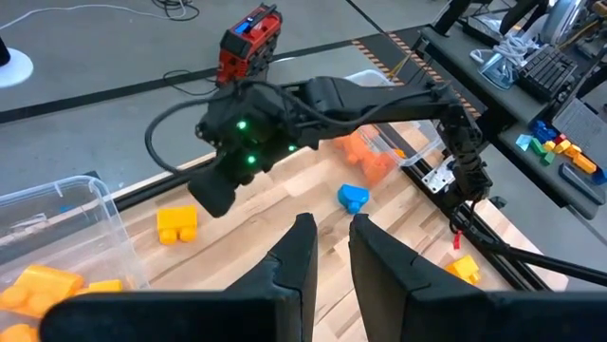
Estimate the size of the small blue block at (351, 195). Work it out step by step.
Physical size ≈ 6.1 cm
Endpoints: (342, 187), (363, 205)
Size in pixels = sqrt((363 - 342)^2 + (205 - 187)^2) = 28 px
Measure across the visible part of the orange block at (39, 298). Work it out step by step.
Physical size ≈ 6.5 cm
Endpoints: (35, 316), (47, 267)
Size in pixels = sqrt((47 - 35)^2 + (316 - 267)^2) = 50 px
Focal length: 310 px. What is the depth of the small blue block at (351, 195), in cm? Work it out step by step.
Distance from the camera = focal length * physical size / size in pixels = 310 * 6.1 / 28 = 67.5 cm
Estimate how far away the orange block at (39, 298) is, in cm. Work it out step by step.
Distance from the camera = focal length * physical size / size in pixels = 310 * 6.5 / 50 = 40.3 cm
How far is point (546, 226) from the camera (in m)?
2.194
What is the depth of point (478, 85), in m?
0.979
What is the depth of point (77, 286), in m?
0.433
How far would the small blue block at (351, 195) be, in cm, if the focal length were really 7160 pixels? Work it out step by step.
Distance from the camera = focal length * physical size / size in pixels = 7160 * 6.1 / 28 = 1559.9 cm
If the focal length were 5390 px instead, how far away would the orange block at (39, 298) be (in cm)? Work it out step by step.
Distance from the camera = focal length * physical size / size in pixels = 5390 * 6.5 / 50 = 700.7 cm
